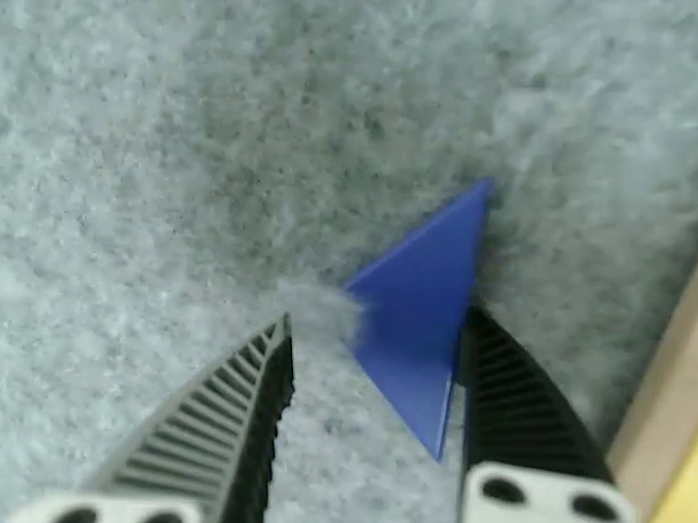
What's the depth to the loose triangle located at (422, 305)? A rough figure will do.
Maybe 115 mm.

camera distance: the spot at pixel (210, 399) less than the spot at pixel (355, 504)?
yes

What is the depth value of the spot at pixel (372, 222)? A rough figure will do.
It's about 120 mm away.

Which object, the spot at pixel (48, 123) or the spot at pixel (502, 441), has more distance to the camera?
The spot at pixel (48, 123) is further.

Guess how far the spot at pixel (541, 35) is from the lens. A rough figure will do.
Around 105 mm.

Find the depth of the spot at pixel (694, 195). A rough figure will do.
106 mm or so.

